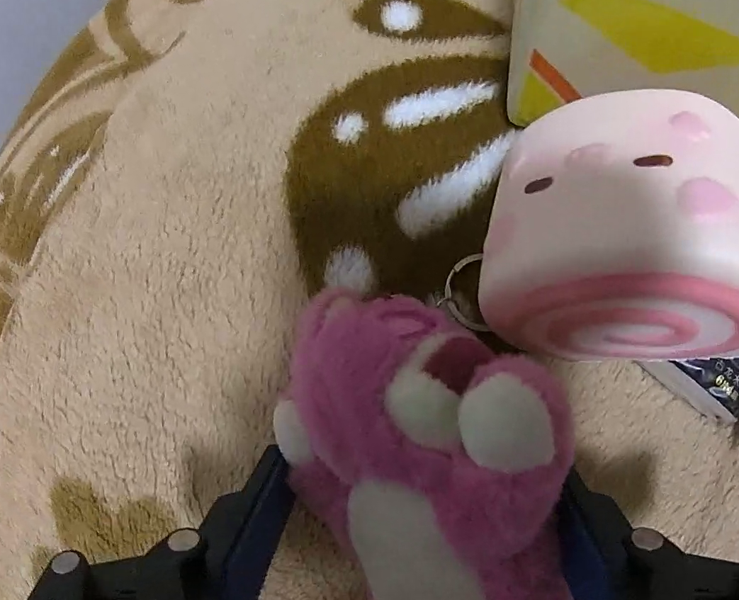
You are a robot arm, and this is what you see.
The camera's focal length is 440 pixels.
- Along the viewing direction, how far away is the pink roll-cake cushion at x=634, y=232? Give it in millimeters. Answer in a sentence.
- The range from the camera to the pink roll-cake cushion at x=634, y=232 is 66 mm.
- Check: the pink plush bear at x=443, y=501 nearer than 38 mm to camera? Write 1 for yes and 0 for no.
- 0
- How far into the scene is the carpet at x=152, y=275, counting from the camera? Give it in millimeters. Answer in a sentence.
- The camera is separated from the carpet at x=152, y=275 by 145 mm.
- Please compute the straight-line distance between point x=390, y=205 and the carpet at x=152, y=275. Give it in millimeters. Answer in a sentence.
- The direct distance between point x=390, y=205 and the carpet at x=152, y=275 works out to 88 mm.
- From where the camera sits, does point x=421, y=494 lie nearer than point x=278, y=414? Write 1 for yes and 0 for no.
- 1
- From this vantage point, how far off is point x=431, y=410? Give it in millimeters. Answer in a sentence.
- In this image, the depth of point x=431, y=410 is roughly 78 mm.
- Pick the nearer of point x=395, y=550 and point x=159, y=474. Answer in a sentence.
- Weighing point x=395, y=550 against point x=159, y=474 for camera distance, the nearer is point x=395, y=550.
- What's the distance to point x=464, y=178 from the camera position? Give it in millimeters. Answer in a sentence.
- The distance between the camera and point x=464, y=178 comes out to 135 mm.
